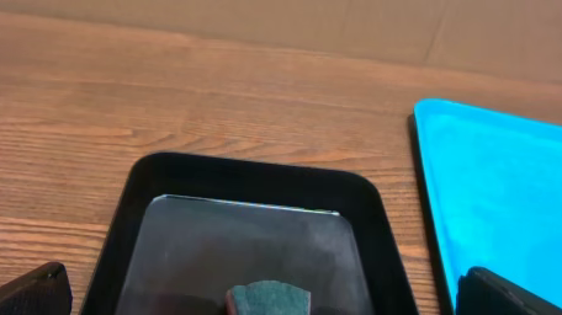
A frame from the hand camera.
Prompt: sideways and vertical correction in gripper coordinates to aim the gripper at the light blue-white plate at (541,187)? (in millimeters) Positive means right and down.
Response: 285, 148

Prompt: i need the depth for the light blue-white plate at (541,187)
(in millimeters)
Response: 408

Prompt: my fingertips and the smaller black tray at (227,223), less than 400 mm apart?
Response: Yes

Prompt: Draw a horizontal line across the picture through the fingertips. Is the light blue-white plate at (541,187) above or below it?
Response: Above

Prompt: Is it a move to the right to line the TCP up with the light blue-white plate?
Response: Yes

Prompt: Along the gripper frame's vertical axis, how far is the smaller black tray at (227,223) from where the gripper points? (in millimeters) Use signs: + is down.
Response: 119

